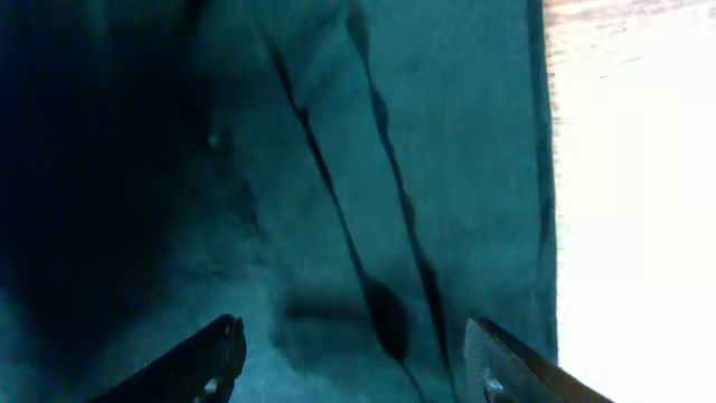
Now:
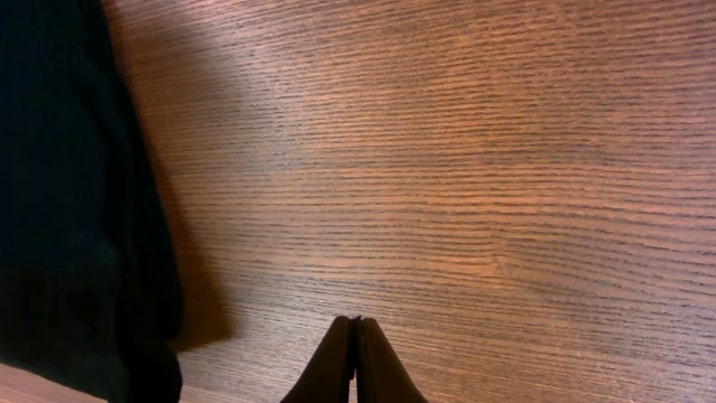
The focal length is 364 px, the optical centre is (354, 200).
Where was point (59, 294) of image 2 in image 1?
out of view
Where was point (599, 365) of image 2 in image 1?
out of view
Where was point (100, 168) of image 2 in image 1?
out of view
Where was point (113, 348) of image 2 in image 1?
out of view
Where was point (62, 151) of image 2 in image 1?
out of view
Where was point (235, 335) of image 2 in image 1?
out of view
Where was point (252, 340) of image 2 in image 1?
out of view
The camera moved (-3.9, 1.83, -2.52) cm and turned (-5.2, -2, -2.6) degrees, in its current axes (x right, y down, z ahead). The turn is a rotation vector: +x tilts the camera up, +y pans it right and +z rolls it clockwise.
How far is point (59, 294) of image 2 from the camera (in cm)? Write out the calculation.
Same point in image 1: out of view, so can't triangulate
Depth by eye ~ 22.4 cm
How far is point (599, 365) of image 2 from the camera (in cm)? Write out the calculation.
Same point in image 1: out of view, so can't triangulate
Depth by eye ~ 13.7 cm
